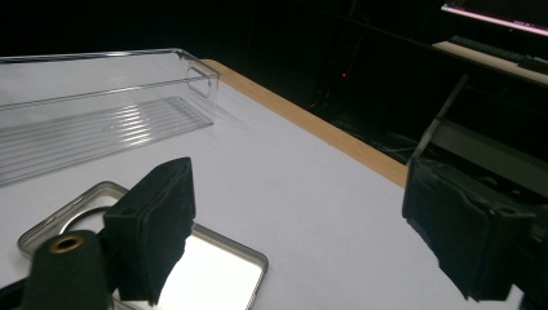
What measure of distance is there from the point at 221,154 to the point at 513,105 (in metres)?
1.601

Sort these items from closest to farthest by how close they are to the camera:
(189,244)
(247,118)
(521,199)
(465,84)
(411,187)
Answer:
(411,187) → (189,244) → (247,118) → (465,84) → (521,199)

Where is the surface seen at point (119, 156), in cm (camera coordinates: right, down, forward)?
(-16.4, 0.2, 29.8)

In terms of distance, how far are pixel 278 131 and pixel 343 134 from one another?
0.448 feet

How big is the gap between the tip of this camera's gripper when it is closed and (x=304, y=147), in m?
0.284

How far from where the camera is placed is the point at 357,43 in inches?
69.30

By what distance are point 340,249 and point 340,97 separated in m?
1.803

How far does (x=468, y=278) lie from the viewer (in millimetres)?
69

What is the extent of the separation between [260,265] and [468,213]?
189mm

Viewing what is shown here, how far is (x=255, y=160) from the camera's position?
1.126ft

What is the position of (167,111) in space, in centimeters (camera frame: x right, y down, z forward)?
(-14.4, -5.9, 38.1)

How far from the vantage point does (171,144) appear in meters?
0.334

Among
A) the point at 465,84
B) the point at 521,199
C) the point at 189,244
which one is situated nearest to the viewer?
the point at 189,244

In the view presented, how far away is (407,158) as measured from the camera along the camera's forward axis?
178.7 centimetres

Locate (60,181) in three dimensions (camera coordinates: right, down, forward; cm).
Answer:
(-19.5, 2.4, 25.4)

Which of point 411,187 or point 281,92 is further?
point 281,92

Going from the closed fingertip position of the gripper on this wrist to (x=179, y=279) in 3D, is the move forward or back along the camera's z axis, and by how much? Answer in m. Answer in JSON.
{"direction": "forward", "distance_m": 0.094}

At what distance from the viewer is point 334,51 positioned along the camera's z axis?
5.065 ft

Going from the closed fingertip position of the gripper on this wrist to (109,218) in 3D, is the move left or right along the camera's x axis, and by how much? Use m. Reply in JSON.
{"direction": "left", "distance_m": 0.045}

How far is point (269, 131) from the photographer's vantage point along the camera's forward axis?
0.410 m

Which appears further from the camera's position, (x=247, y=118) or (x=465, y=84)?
(x=465, y=84)

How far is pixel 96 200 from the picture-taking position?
9.65 inches

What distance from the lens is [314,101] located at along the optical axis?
5.407ft

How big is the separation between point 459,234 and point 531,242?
14 millimetres

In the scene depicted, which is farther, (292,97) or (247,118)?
(292,97)

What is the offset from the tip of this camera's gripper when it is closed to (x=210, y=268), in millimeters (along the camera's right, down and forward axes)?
(-58, 82, 106)

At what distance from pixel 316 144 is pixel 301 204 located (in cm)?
13.1
